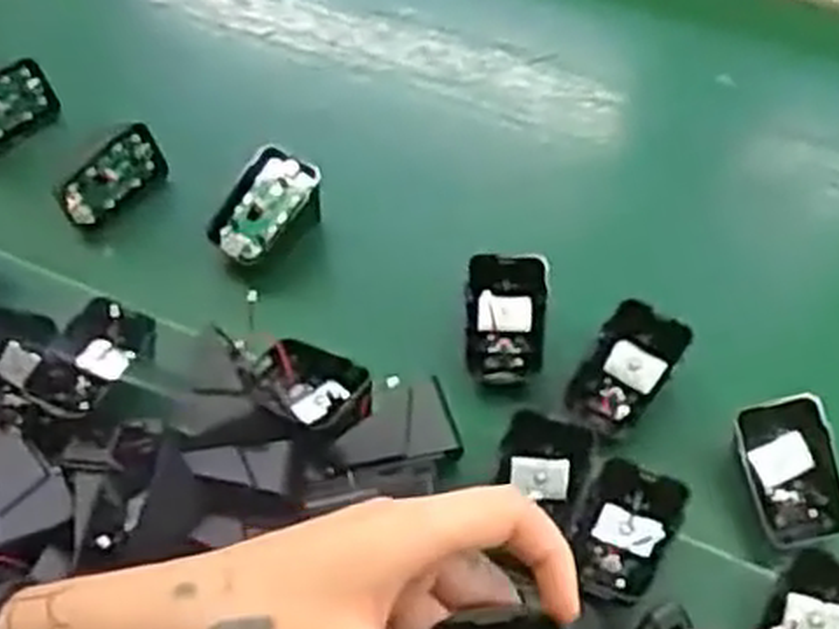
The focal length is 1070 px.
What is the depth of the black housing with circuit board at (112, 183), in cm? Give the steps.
Edges: (63, 212), (157, 143)
True size ≈ 7.0 cm
Size in the image = √((157 - 63)² + (212 - 143)²) = 117 px
Depth = focal length × true size / size in the image = 1070 × 7.0 / 117 = 64.0 cm
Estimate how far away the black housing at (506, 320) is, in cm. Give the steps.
Edges: (506, 255), (506, 388)
True size ≈ 7.1 cm
Size in the image = 388 - 255 = 133 px
Depth = focal length × true size / size in the image = 1070 × 7.1 / 133 = 57.1 cm
